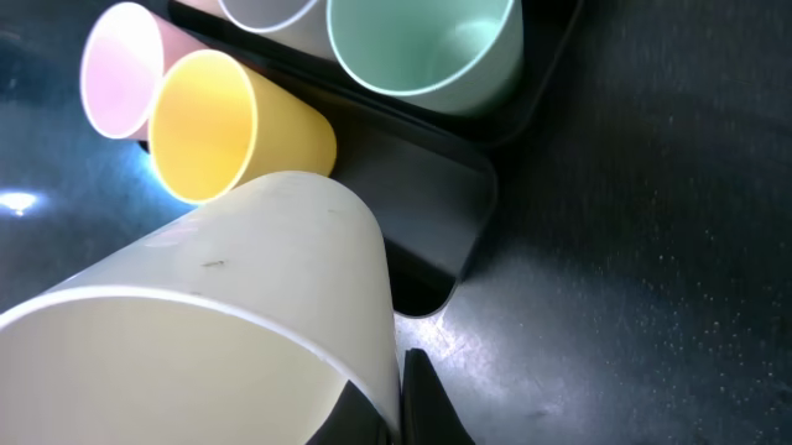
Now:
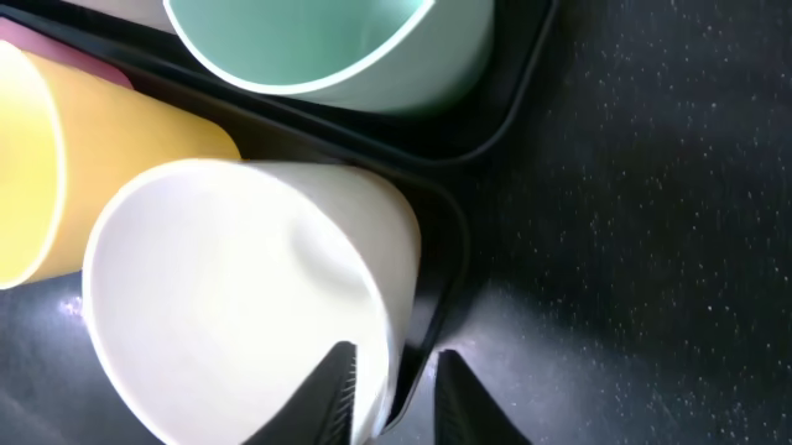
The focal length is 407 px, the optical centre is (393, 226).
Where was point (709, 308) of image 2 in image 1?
[661, 257]
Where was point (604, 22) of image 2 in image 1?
[599, 61]
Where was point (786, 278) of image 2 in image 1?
[711, 238]
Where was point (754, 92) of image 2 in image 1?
[695, 112]
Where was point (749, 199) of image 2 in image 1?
[690, 184]
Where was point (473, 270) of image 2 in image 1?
[499, 227]
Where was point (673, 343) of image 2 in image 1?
[635, 281]
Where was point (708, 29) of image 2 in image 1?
[667, 69]
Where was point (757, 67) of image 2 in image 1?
[698, 96]
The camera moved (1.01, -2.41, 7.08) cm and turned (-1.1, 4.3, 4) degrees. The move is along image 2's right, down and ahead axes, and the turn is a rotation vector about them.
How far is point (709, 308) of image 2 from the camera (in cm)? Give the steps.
Match in image 1: (661, 257)
Lens distortion: small
Corrected for the turn = (661, 257) rotated by (1.1, -4.3, -4) degrees = (620, 231)
Shift in x = 620 − 709 = -89 px
Pixels from centre = 620 − 393 = 227 px
Depth = (focal length × move right − pixels from centre × move ahead) ÷ shift = (407 × 1.01 − 227 × 7.08) ÷ (-89) = (411.07 − 1607.16) ÷ (-89) = -1196.09 ÷ (-89) = 13.4 cm
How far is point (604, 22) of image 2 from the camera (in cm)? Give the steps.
Match in image 1: (599, 61)
Lens distortion: small
Corrected for the turn = (599, 61) rotated by (1.1, -4.3, -4) degrees = (552, 45)
Shift in x = 552 − 604 = -52 px
Pixels from centre = 552 − 393 = 159 px
Depth = (focal length × move right − pixels from centre × move ahead) ÷ shift = (407 × 1.01 − 159 × 7.08) ÷ (-52) = (411.07 − 1125.72) ÷ (-52) = -714.65 ÷ (-52) = 13.7 cm
